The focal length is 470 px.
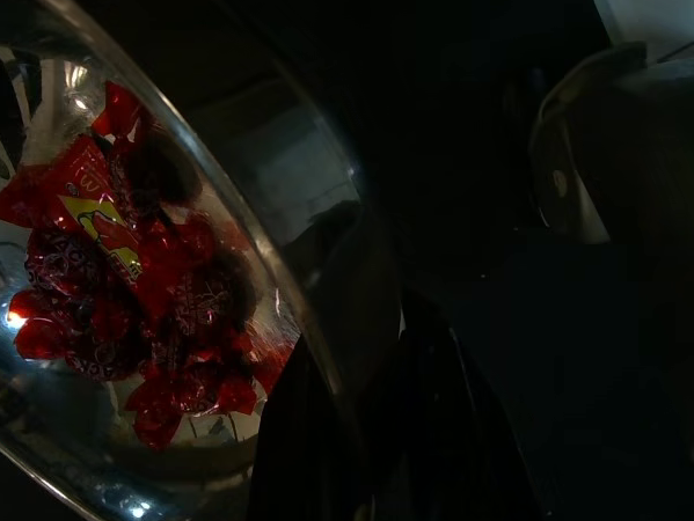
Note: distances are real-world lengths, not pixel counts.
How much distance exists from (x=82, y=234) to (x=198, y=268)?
43 mm

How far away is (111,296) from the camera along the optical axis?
16.4 centimetres

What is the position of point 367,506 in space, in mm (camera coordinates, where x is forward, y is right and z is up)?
(71, 3, -38)

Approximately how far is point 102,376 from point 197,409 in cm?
5.2

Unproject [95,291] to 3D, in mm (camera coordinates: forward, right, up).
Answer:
(163, -89, -11)

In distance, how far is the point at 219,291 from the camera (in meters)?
0.155

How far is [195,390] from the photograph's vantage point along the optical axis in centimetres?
16.9

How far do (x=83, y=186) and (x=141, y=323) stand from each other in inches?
2.02

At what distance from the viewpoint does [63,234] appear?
0.157 meters

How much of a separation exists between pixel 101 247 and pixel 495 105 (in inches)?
23.24

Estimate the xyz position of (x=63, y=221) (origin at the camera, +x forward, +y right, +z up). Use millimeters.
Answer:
(156, -97, 13)

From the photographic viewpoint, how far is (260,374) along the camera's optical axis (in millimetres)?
170

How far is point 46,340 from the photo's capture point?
18.9 cm

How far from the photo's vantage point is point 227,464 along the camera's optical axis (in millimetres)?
166

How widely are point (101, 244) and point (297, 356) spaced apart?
0.370ft

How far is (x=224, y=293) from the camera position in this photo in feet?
0.513

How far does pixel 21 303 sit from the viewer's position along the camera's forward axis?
0.196m
